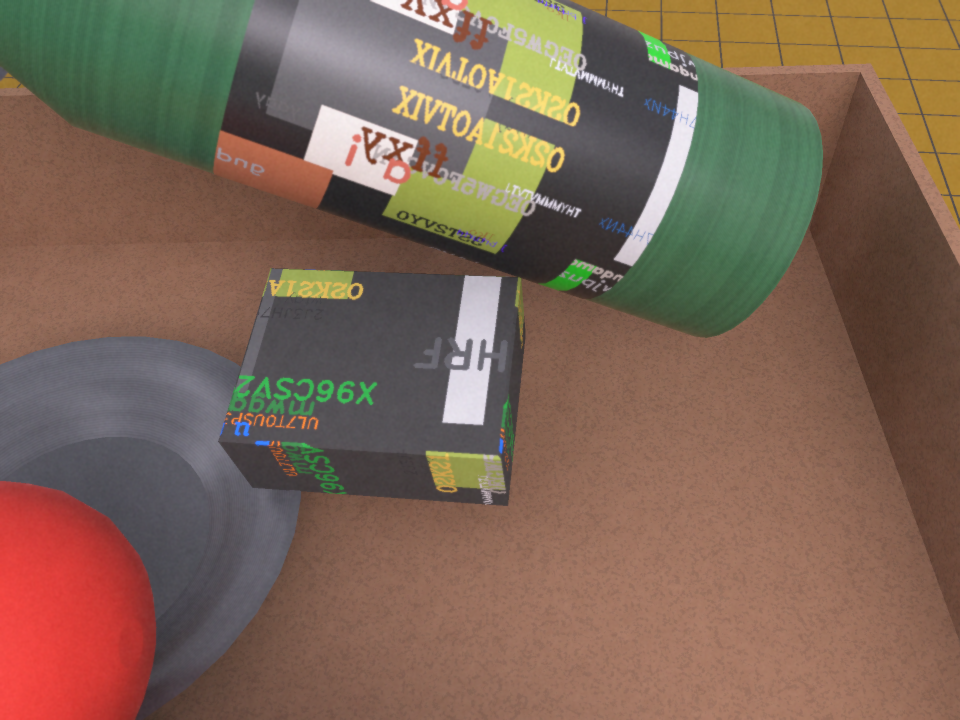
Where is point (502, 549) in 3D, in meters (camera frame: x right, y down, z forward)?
(0.007, 0.059, 0.270)

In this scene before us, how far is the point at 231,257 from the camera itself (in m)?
0.36

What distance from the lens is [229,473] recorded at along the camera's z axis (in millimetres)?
282

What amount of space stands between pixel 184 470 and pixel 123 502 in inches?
0.82

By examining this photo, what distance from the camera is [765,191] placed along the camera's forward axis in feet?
0.75

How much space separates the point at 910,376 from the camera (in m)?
0.27

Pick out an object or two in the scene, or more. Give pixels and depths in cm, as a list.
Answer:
- box (381, 386): 24.4 cm

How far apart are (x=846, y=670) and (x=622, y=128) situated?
0.526 ft

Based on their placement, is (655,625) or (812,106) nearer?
(655,625)

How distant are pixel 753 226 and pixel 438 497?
116 millimetres

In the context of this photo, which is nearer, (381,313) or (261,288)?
(381,313)

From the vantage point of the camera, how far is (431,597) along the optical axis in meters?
0.26

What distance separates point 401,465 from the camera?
23.9cm

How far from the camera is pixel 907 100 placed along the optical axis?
0.42m

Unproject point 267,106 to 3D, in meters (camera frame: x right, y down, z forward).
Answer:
(-0.049, -0.059, 0.201)

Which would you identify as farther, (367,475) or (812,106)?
(812,106)

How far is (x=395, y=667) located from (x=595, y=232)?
0.438 ft

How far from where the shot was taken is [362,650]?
25.1 centimetres
